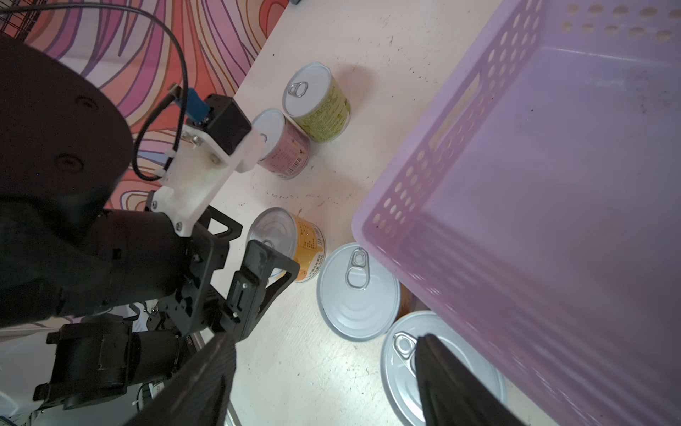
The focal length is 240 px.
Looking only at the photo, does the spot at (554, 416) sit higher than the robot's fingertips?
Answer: No
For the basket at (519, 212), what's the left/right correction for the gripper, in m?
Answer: Right 0.169 metres
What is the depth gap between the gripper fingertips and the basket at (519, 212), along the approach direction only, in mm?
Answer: 130 millimetres
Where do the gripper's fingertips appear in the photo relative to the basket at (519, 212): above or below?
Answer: Below
